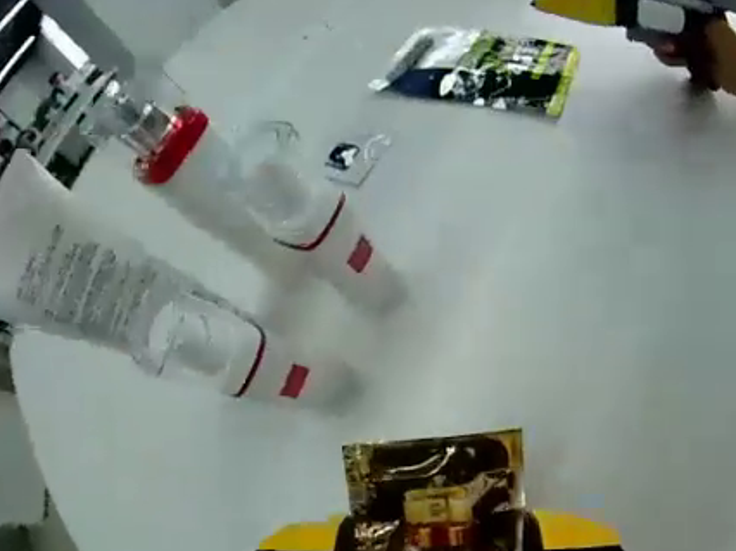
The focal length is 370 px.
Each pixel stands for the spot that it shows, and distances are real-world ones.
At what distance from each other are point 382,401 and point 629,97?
0.299 meters

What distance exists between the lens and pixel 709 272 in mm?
150

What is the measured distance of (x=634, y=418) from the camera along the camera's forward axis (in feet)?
0.454

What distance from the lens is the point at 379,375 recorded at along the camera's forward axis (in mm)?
197

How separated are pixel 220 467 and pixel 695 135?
43.1cm

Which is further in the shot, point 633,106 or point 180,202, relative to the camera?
point 633,106

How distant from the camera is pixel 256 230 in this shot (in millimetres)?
194

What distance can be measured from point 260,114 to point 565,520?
1.345 ft

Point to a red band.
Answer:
(256, 361)

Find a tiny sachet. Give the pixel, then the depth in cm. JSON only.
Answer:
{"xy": [348, 158], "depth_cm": 27.4}

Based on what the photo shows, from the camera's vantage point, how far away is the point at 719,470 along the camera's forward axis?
0.104m

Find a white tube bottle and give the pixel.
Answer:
[66, 272]

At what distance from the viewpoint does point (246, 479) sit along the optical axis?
20.2 centimetres

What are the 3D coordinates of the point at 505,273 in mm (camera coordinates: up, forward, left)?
(3, 195, -76)

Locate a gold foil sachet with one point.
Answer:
(434, 505)

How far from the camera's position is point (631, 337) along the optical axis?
0.510 feet

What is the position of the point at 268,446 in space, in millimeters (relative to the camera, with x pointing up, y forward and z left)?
(-102, 205, 65)

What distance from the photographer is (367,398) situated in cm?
19.5

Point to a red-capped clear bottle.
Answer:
(260, 201)

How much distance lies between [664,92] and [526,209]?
198 mm

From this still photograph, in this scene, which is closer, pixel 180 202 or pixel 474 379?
pixel 180 202

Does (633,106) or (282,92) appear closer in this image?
(633,106)

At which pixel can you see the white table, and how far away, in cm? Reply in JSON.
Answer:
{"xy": [619, 294], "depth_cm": 16.7}
